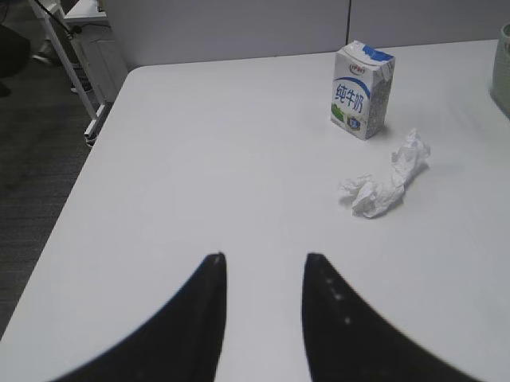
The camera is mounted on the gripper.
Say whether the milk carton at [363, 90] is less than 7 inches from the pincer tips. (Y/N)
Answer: N
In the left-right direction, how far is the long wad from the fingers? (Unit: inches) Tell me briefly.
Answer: Just about 5.9 inches to the right.
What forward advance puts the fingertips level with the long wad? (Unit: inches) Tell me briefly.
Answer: 12.8 inches more.
